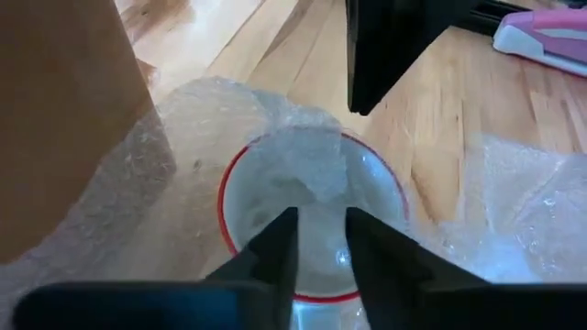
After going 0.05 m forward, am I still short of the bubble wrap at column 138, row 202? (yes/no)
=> yes
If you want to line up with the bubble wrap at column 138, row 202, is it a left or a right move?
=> left
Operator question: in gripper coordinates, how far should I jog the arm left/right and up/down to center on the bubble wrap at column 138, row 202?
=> 0.132 m left, then 0.047 m down
